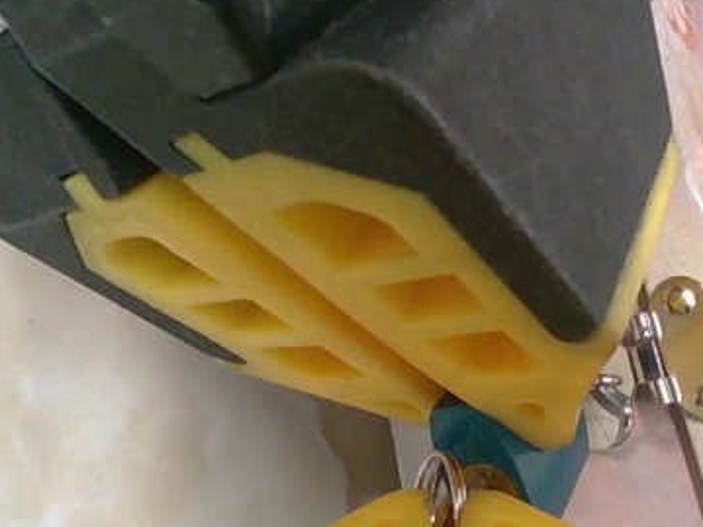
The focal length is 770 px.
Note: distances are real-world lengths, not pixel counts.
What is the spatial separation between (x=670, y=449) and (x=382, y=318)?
72 millimetres

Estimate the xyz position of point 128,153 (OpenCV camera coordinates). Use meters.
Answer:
(-0.019, -0.010, 0.069)

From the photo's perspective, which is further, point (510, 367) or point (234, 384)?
point (234, 384)

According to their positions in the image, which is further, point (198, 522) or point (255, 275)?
point (198, 522)

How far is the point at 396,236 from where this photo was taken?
0.220ft

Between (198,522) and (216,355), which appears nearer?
(216,355)

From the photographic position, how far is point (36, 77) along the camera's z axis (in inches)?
2.56

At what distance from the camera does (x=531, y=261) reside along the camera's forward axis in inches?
2.41

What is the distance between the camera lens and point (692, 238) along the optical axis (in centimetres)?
12.2

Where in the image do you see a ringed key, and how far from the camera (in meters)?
(439,486), 0.091 meters

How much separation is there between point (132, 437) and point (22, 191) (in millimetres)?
104

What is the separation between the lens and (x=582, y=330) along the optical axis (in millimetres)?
68

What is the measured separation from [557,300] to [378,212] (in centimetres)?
1.8

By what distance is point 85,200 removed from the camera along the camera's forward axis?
0.074 metres

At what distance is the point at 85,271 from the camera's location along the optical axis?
0.088 meters

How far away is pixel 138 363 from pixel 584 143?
13.4cm

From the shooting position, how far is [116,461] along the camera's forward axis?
0.548 ft

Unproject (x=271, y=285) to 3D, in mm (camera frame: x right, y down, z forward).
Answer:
(-8, 2, 80)
